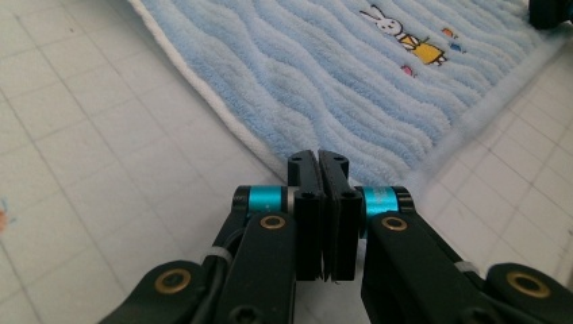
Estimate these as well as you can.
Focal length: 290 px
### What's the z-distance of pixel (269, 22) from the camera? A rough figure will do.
It's roughly 17 centimeters from the lens.

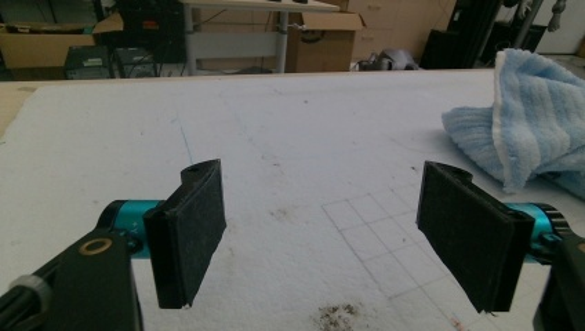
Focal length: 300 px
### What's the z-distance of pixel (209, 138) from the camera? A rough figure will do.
It's roughly 26 centimeters from the lens.

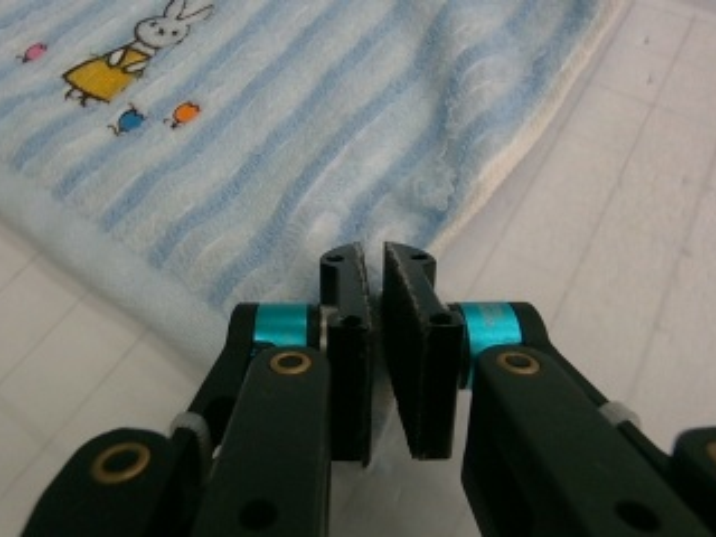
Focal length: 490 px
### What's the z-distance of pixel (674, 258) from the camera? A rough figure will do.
It's roughly 13 centimeters from the lens.

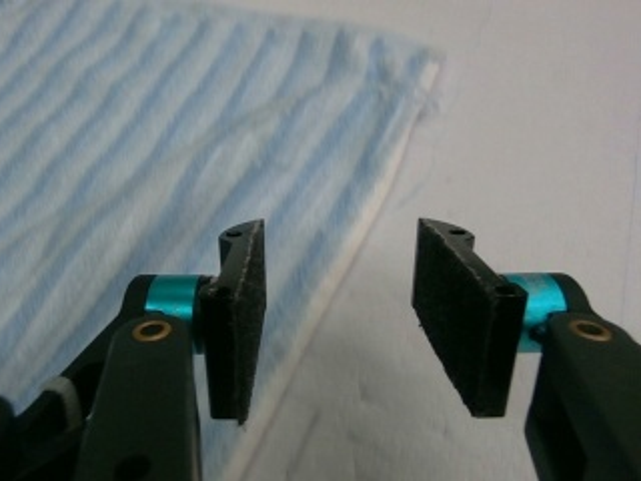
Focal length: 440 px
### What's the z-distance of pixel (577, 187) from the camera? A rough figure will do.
It's roughly 17 centimeters from the lens.

